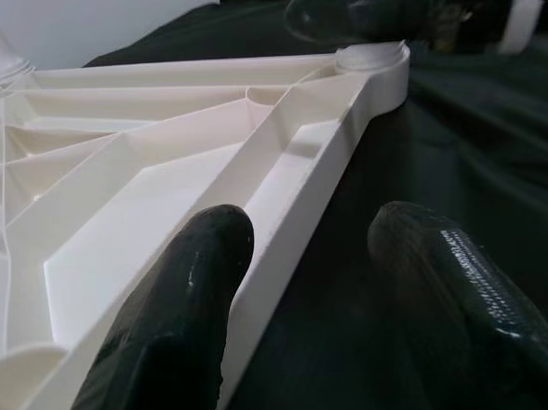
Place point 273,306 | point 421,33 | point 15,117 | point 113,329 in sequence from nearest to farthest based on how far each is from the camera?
point 113,329, point 273,306, point 421,33, point 15,117

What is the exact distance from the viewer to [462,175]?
8.71 inches

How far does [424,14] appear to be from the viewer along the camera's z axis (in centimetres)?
19.7

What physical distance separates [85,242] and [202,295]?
0.17 metres

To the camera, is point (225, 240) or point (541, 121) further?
point (541, 121)

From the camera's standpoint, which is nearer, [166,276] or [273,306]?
[166,276]

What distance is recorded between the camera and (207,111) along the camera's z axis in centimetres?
24.6

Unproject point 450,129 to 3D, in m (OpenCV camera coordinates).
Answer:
(0.118, -0.050, 0.252)

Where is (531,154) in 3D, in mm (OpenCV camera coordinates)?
(152, -30, 222)

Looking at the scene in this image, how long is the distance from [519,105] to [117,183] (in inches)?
10.89

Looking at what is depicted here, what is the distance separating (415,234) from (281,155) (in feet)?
0.53

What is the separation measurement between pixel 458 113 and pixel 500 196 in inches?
3.30

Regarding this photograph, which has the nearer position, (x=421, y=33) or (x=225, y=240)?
(x=225, y=240)

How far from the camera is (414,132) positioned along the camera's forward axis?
10.05 inches

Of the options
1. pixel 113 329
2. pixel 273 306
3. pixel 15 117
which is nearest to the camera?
pixel 113 329

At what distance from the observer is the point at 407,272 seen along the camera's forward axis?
0.244 feet

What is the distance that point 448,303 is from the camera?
0.06 metres

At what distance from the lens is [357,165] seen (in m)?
0.24

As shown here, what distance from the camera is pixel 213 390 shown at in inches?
2.64

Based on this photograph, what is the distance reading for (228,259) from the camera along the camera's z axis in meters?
0.08

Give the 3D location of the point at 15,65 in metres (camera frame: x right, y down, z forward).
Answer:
(-0.301, -0.163, 0.442)

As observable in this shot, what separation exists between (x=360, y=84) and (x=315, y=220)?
0.10 m

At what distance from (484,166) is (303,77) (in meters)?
0.13
